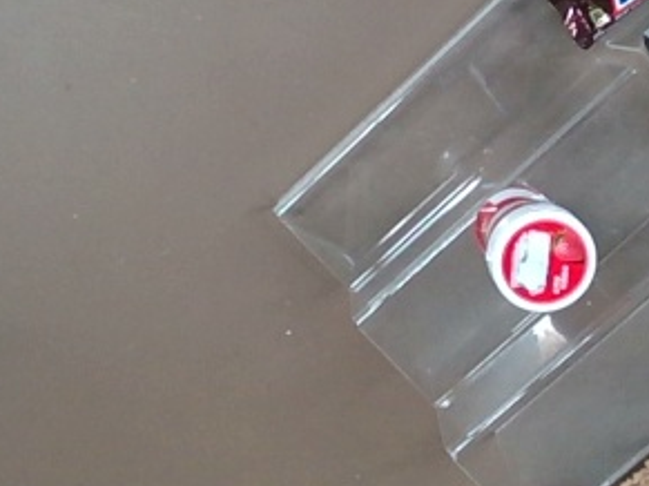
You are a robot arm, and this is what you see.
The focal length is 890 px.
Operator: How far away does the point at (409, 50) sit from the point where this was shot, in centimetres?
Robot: ~59.0 centimetres
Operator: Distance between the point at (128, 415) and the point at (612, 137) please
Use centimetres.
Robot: ~39.7 centimetres
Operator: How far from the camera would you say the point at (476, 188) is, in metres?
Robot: ~0.592 metres
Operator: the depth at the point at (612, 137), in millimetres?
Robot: ~593 millimetres
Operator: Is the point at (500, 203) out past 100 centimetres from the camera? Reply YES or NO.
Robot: NO
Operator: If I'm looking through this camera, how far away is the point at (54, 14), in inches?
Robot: ~23.5 inches
